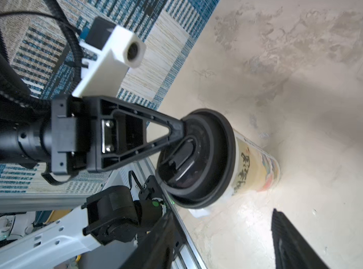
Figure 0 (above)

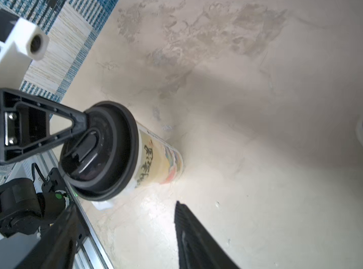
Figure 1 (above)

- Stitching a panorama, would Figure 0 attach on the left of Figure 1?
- Yes.
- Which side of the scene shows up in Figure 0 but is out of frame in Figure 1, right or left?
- Left.
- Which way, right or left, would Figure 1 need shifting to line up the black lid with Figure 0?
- Right.
